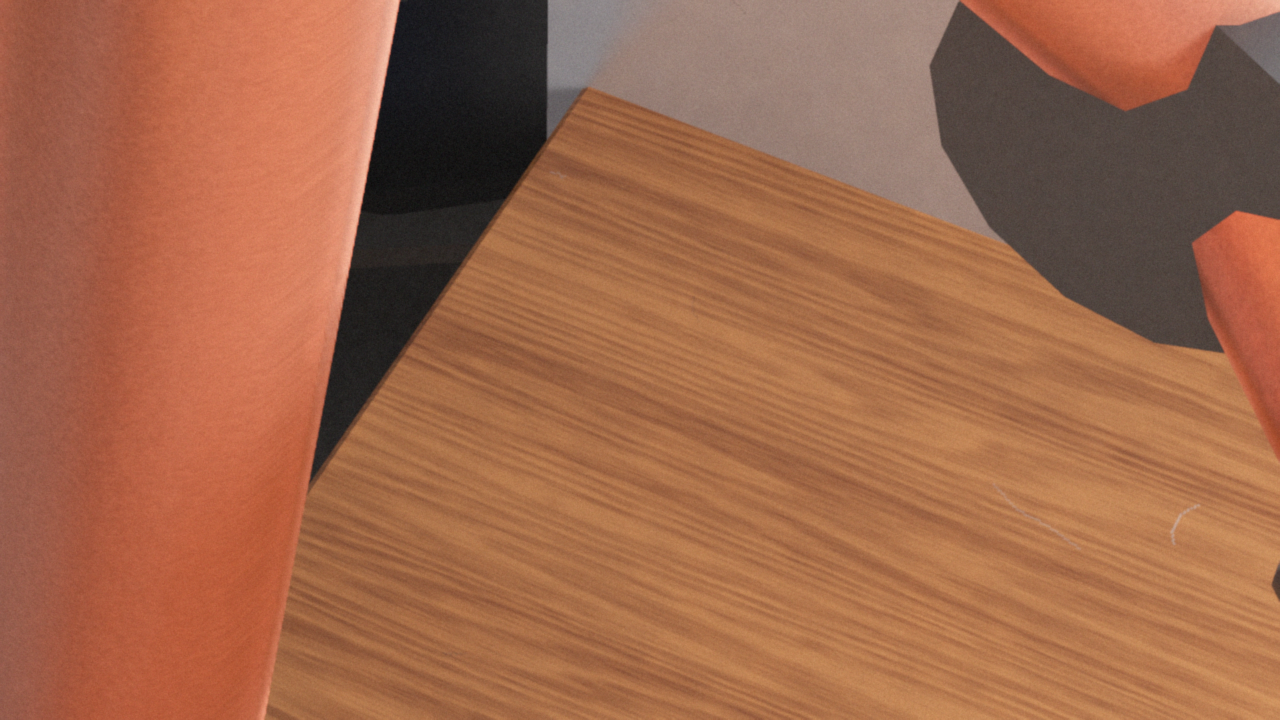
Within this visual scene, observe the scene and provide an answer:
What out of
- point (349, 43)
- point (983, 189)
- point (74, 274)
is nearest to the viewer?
point (349, 43)

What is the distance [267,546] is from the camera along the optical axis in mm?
547

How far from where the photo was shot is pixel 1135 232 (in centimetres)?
51.3

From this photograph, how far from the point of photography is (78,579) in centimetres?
53.8

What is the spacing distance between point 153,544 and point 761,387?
39.4 cm

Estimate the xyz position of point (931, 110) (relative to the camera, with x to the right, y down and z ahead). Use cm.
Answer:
(7.1, -6.1, 91.8)

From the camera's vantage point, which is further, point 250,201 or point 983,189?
point 983,189

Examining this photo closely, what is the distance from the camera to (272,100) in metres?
0.445

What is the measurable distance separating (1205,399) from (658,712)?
162 mm

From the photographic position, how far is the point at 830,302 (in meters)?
0.927

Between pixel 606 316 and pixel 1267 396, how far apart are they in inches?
16.99

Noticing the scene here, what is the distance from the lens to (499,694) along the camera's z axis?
0.852 metres

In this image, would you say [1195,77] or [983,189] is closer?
[1195,77]

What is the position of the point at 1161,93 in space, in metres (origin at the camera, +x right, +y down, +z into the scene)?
(0.068, -0.035, 0.490)

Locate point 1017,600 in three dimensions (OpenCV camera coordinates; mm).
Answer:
(87, 56, 872)

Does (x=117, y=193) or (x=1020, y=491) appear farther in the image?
(x=1020, y=491)

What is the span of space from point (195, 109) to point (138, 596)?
0.118 meters

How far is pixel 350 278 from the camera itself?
2060 mm

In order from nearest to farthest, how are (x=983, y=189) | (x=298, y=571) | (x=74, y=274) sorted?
(x=74, y=274) < (x=983, y=189) < (x=298, y=571)

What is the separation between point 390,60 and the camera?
190.6 cm

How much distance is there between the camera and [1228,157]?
492 mm

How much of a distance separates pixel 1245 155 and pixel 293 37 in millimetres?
131
